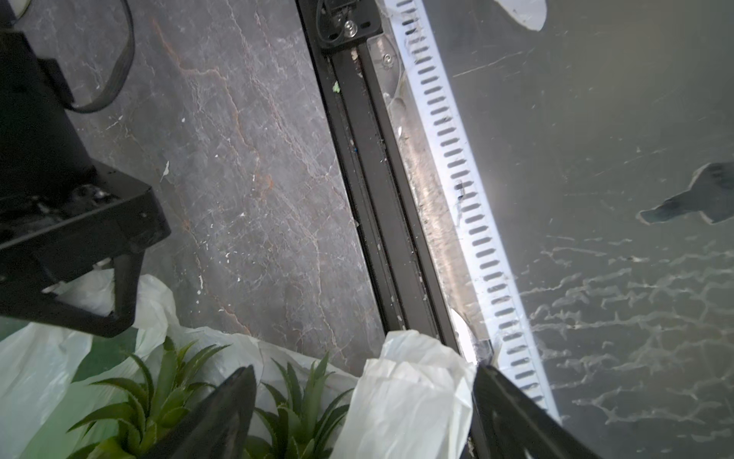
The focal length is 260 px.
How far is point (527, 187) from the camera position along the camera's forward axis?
0.254 m

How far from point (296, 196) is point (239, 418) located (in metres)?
0.214

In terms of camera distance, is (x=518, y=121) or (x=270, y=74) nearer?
(x=518, y=121)

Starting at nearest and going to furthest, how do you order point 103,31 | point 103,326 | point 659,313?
point 103,326 → point 659,313 → point 103,31

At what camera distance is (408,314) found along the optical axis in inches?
9.98

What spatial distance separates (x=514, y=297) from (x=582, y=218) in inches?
3.85

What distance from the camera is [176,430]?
64mm

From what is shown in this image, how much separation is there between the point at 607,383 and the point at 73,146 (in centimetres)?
40.8

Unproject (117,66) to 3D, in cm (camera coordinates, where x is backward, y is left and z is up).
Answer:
(-29.6, 28.7, 18.0)

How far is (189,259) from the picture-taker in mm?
275

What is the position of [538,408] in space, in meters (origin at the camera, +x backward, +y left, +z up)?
(-0.070, -0.048, -0.045)

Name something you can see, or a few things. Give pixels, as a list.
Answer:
- white bag handle (409, 396)

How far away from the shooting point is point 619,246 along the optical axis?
9.54 inches

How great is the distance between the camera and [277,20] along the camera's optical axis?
0.293 metres

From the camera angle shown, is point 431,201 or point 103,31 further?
point 103,31

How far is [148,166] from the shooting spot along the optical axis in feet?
0.946

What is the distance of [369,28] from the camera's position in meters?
0.274

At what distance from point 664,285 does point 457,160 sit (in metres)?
0.218
